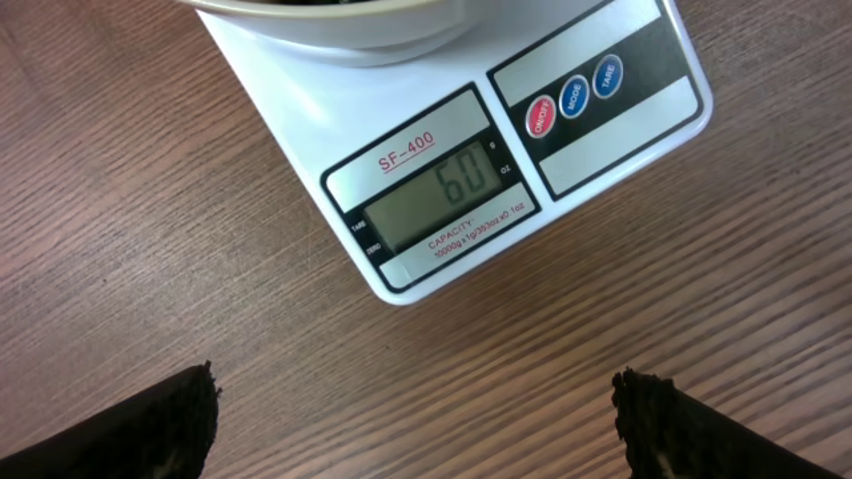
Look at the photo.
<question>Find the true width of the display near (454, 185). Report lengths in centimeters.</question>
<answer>About 2.1 centimeters.</answer>
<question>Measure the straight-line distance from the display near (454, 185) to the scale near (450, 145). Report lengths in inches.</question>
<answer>About 0.6 inches.</answer>
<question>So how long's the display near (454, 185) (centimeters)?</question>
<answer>About 5.0 centimeters.</answer>
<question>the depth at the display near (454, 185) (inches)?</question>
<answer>About 6.5 inches.</answer>
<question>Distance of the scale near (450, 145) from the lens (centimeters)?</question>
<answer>About 16.1 centimeters.</answer>
